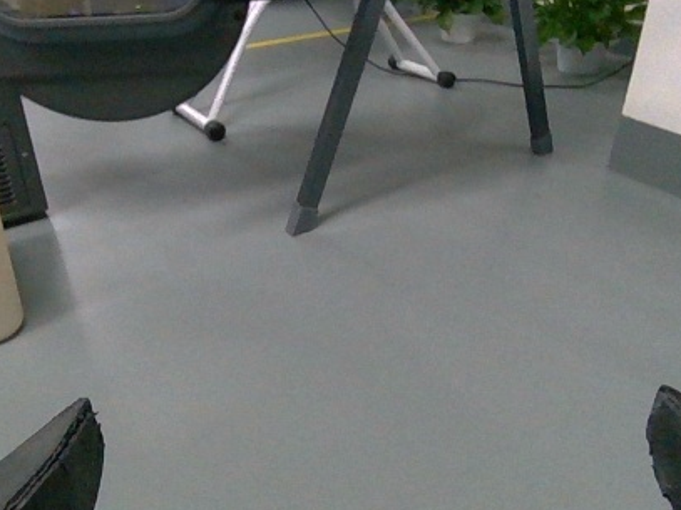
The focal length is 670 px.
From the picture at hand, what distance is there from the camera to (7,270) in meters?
0.92

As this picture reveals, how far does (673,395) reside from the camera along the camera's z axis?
0.10 m

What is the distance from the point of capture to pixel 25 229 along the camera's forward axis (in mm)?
1240

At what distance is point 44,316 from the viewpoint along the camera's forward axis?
3.294ft

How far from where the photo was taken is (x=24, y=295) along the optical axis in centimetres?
105.1

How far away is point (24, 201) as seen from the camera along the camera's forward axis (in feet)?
3.87

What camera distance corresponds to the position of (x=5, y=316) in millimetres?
929
